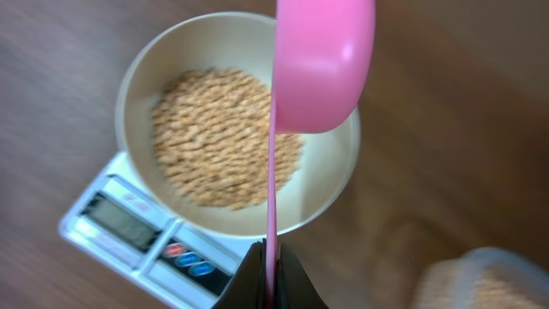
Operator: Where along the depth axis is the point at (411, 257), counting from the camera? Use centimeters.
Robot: About 31.3 cm.
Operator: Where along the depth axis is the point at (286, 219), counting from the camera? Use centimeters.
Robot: About 20.1 cm.
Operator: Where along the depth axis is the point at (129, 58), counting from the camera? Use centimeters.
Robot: About 29.0 cm.
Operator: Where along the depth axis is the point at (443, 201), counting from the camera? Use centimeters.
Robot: About 34.2 cm.
